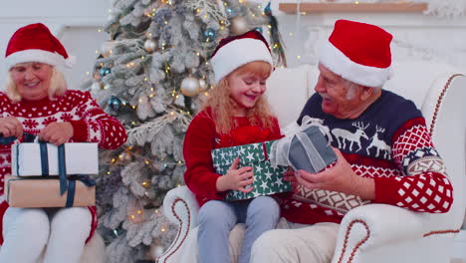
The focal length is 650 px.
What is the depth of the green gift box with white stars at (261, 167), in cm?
212.5
